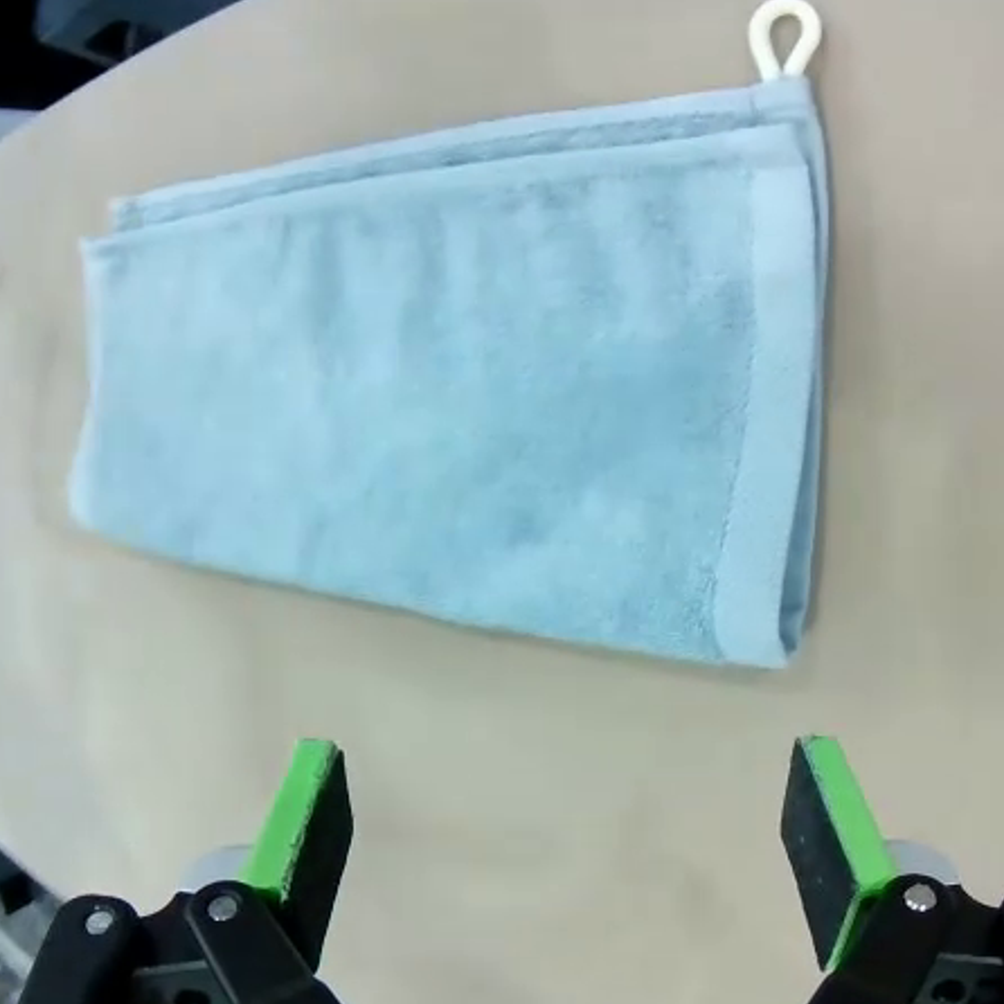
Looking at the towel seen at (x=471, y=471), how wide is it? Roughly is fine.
18cm
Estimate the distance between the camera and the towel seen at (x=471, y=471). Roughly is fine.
28cm
